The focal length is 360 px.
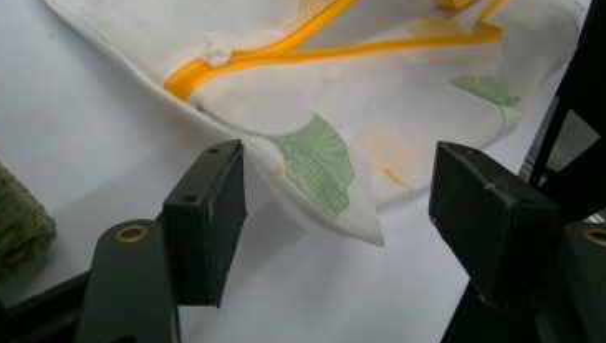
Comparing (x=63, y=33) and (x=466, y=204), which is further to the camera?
(x=63, y=33)

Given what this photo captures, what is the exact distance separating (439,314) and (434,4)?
0.21 m

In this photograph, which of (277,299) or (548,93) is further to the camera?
(548,93)

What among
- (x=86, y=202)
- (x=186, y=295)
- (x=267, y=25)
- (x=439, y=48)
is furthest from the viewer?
(x=439, y=48)

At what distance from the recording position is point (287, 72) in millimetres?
176

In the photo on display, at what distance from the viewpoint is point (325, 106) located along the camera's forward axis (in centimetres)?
17.7

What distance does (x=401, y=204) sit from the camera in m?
0.17

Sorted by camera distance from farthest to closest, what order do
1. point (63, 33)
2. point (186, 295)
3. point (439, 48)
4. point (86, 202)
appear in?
point (439, 48) → point (63, 33) → point (86, 202) → point (186, 295)

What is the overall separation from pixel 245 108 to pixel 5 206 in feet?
0.29

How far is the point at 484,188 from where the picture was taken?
0.08 meters

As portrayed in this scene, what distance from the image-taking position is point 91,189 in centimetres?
12.7

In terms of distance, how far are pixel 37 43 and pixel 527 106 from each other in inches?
10.85

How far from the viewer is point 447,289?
6.30 inches

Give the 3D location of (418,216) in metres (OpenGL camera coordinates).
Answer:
(0.054, -0.021, -0.170)

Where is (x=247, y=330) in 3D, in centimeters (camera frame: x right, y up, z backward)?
(-1.9, -5.5, -12.5)

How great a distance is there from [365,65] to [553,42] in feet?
0.64

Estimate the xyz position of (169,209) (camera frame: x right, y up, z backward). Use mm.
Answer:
(-26, -8, -71)

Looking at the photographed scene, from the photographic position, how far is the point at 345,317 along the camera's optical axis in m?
0.14

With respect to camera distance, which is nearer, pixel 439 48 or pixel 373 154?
pixel 373 154

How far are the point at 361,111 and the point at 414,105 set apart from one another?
3.6 cm

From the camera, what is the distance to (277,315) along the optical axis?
13.1cm

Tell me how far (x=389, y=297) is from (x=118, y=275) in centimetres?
11.7

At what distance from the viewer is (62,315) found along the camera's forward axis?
0.06 metres
